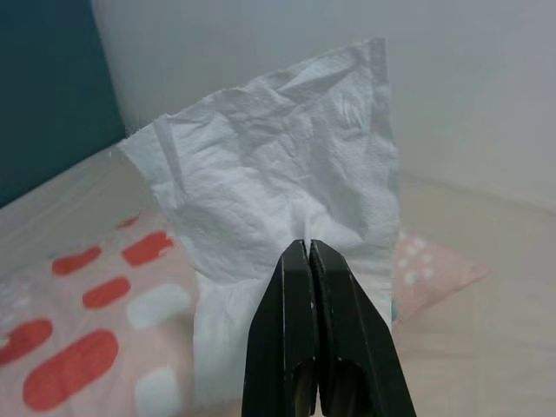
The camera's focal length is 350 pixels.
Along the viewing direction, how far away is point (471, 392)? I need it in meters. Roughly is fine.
0.43 meters

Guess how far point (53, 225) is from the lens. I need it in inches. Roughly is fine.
30 inches

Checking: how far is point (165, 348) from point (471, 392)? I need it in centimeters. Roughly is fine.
36 centimeters

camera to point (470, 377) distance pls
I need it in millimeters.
441 millimeters

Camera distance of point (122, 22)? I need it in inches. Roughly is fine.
35 inches

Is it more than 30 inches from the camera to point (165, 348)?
no

